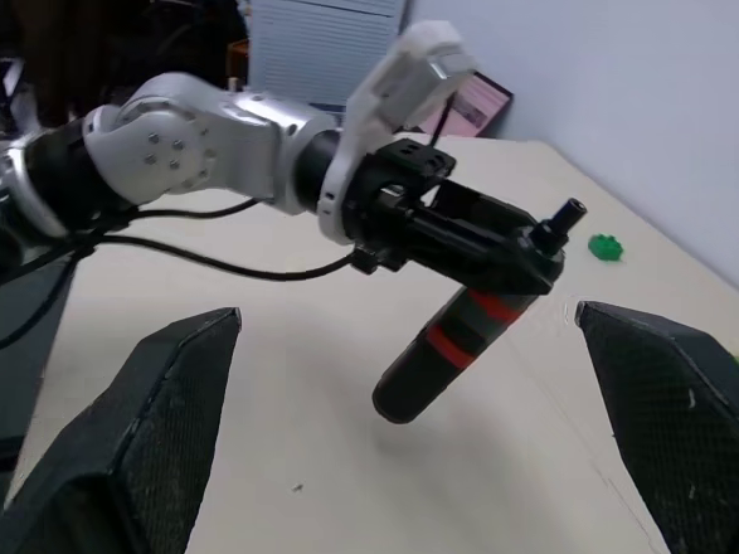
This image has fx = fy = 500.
The difference in camera distance, the point at (422, 345) minus the point at (197, 395), is nineteen centimetres.
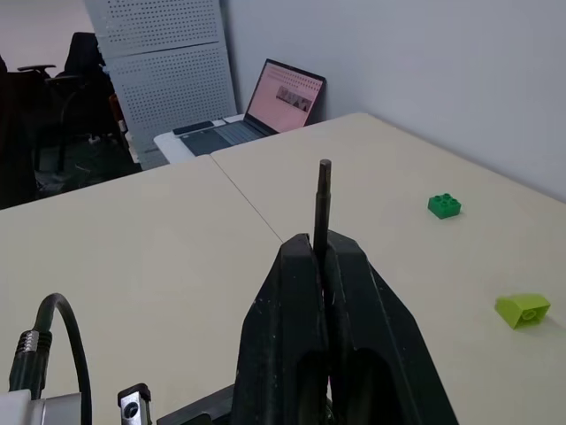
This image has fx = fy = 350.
The difference in camera distance, the point at (300, 107) minus the point at (294, 246), is one hundred one centimetres.
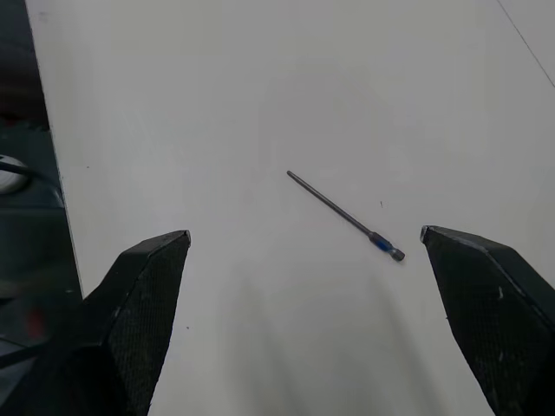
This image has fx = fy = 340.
The difference in camera distance, the point at (42, 30) minus the point at (525, 295), is nineteen centimetres.
